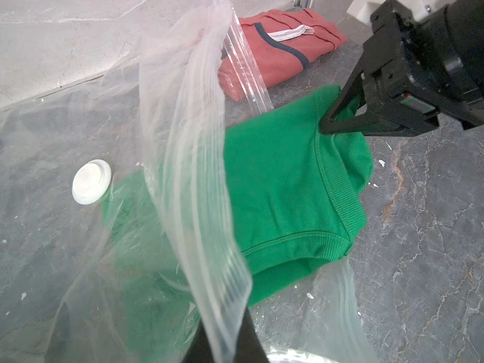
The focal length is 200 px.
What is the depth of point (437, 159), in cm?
27.8
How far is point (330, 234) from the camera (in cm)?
16.4
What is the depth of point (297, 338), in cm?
18.6
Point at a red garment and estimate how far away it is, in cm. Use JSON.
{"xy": [279, 63], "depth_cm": 35.3}
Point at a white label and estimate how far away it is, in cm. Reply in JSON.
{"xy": [281, 35], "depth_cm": 39.9}
